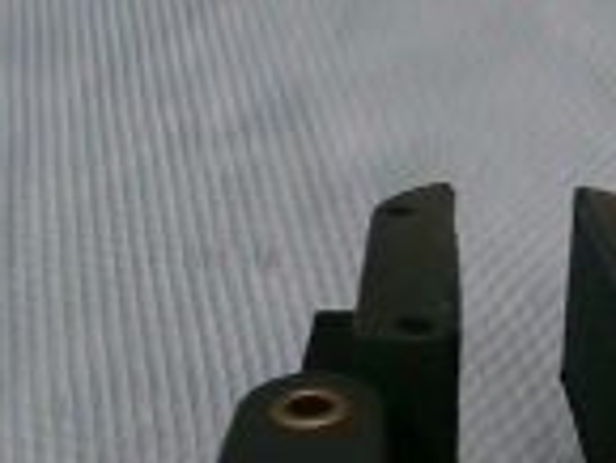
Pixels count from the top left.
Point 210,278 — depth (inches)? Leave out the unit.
7
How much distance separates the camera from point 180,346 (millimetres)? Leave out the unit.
159
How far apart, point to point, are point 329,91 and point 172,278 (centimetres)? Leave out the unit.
5
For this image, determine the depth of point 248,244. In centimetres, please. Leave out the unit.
17
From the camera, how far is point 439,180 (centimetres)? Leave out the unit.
17
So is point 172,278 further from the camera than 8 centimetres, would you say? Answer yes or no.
yes
